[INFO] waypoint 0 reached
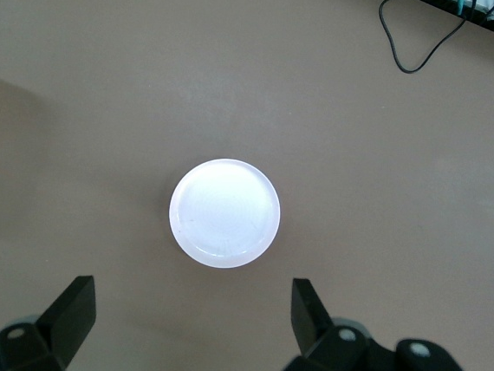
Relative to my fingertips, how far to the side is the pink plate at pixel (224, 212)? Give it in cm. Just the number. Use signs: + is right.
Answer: 2.5
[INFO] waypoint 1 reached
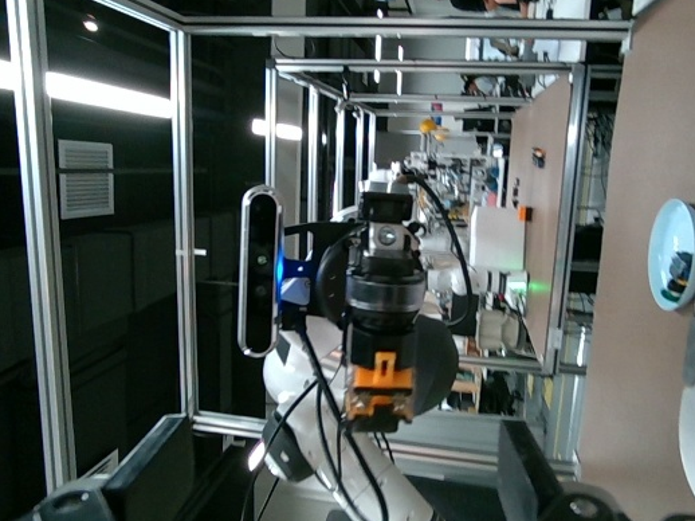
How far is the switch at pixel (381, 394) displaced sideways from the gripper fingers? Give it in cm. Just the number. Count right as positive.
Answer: 1.0
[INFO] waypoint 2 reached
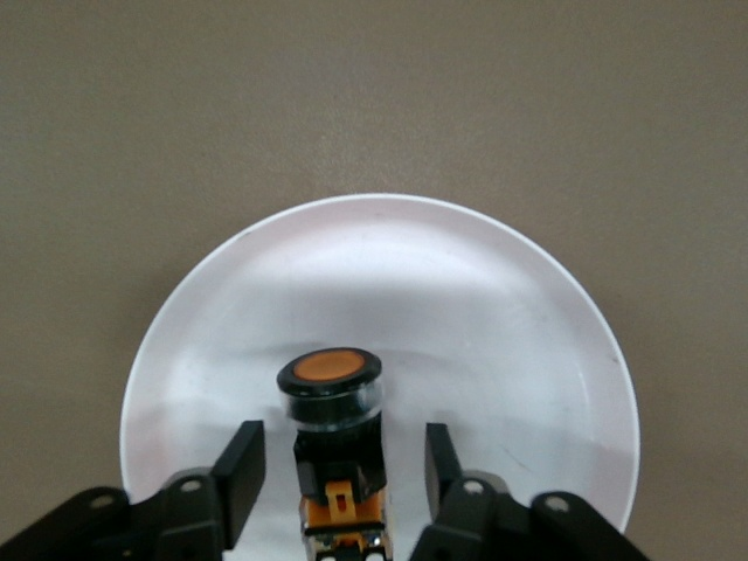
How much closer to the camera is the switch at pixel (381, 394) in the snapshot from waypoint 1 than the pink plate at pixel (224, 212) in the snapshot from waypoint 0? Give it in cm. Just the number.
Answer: 33.3
